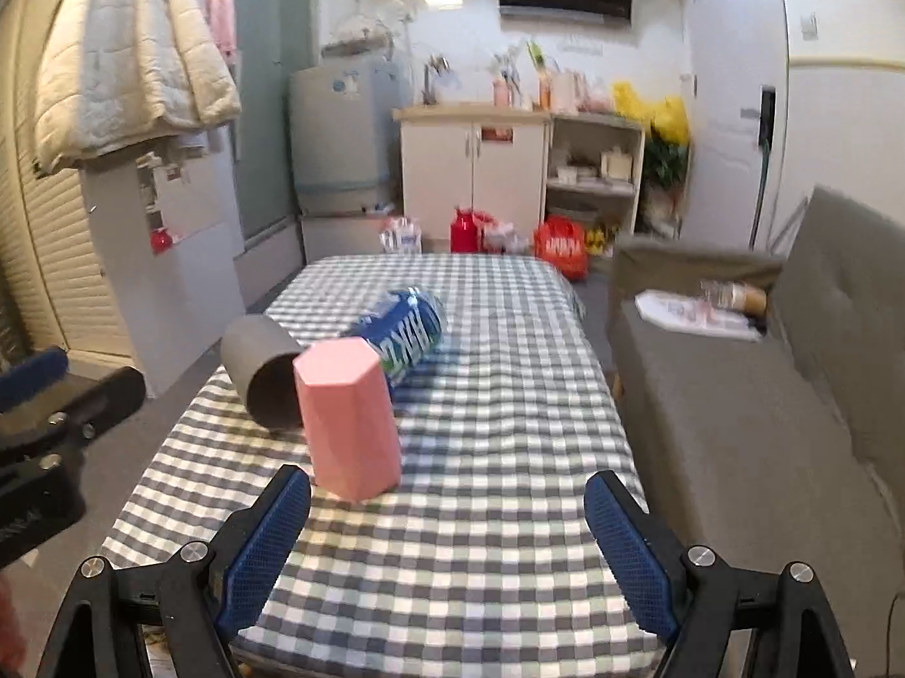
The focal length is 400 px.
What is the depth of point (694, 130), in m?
1.528
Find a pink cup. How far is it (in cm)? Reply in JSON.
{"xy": [340, 376], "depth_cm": 21.4}
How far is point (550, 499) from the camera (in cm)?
25.1
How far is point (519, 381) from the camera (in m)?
0.357
